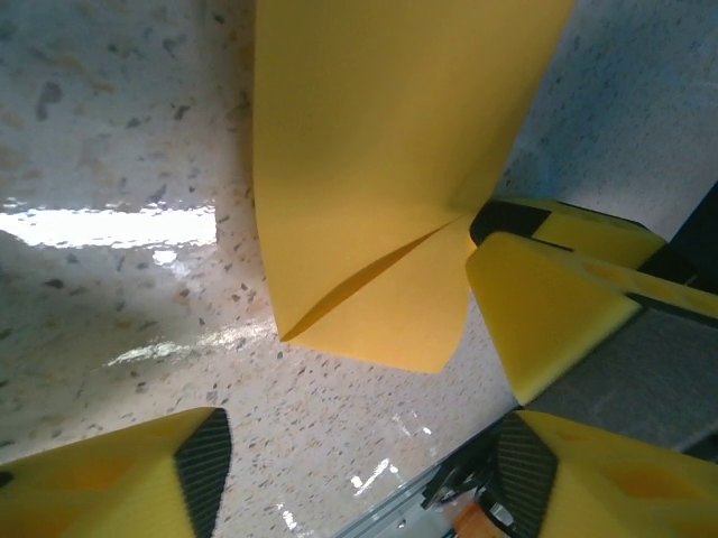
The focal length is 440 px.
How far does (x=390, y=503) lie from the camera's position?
344 millimetres

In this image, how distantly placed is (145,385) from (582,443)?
8.8 cm

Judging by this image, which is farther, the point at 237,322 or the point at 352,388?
the point at 352,388

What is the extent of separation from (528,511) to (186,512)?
60 millimetres

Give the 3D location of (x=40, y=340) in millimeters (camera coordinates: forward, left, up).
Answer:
(74, 54, -12)

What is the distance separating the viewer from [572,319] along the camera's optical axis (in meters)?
0.10

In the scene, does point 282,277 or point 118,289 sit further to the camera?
point 282,277

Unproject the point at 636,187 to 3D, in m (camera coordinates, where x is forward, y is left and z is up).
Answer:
(0.277, -0.178, 0.052)

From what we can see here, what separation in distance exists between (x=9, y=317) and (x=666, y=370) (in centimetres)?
12.4

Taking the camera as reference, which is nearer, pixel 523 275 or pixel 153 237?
pixel 153 237

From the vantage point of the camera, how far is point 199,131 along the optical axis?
0.234 ft

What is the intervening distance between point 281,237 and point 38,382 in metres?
0.05

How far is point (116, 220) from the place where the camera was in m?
0.07

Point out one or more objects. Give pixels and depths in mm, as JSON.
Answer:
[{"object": "paper", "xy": [381, 168], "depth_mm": 103}]

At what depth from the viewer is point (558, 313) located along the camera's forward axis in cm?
10.0

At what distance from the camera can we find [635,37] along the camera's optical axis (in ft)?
0.50

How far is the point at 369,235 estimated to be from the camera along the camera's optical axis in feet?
0.38

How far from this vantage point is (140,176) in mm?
69
